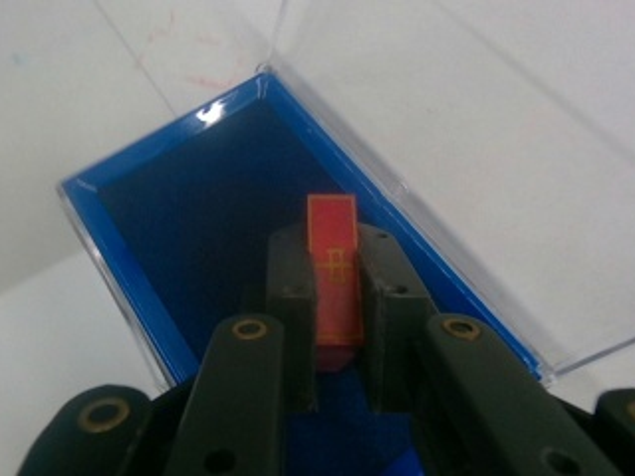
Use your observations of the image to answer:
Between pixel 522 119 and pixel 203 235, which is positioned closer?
pixel 203 235

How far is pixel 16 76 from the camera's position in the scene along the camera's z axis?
0.17 metres

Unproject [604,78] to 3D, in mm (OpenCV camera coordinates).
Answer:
(118, -66, 185)

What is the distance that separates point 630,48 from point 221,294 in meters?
0.20

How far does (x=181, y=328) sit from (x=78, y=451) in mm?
70

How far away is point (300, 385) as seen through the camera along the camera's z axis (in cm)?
7.8

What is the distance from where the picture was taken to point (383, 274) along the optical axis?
0.08 meters

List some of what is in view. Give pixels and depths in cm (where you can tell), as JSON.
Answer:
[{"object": "red block", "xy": [332, 231], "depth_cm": 9.5}, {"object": "blue box", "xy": [175, 229], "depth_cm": 13.0}, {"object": "clear lid", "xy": [512, 187]}]

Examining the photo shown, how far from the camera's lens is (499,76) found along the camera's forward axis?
0.600 ft

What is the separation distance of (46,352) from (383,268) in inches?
4.33

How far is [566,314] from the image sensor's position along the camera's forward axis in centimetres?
14.4

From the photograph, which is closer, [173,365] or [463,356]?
[463,356]

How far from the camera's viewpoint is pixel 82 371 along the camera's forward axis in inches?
4.97

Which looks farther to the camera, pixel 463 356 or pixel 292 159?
pixel 292 159

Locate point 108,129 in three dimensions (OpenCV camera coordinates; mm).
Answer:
(-82, -42, 163)

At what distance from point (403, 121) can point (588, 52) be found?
3.56 inches

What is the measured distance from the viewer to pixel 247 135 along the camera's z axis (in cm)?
14.6

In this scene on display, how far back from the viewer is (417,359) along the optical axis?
0.244 feet
